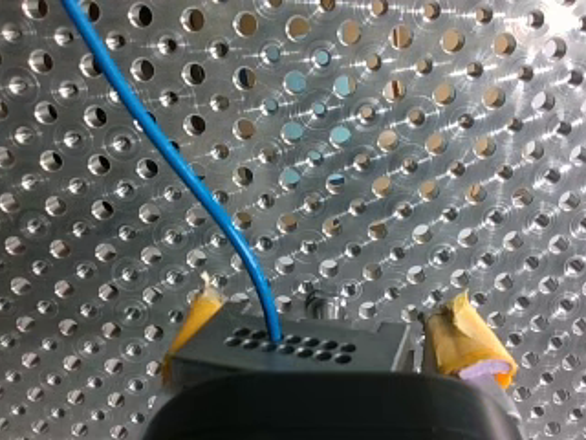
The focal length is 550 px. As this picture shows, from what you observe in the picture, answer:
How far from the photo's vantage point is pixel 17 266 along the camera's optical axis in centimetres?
25.9

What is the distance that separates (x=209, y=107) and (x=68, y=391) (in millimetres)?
161

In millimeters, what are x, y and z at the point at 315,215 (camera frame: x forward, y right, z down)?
(242, 10, -2)

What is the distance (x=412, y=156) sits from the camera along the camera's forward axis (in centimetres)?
23.1

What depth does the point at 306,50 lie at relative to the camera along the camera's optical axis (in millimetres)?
220

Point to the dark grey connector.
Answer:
(301, 351)

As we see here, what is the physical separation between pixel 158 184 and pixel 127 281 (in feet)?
0.164

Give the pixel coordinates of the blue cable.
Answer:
(176,165)

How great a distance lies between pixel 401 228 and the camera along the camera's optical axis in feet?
0.793

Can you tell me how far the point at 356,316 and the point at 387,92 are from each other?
103 millimetres

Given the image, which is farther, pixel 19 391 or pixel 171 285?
pixel 19 391

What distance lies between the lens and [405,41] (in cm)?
21.8

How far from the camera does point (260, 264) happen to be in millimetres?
252

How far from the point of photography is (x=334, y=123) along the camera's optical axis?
229 millimetres

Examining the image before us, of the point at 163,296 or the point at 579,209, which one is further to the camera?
the point at 163,296

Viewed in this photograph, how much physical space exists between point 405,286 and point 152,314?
0.391ft

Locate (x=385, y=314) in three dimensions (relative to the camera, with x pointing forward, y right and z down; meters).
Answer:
(0.256, 0.043, 0.044)

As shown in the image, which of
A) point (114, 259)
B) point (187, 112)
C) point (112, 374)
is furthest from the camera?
point (112, 374)

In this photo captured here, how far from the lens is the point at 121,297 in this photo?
10.29 inches
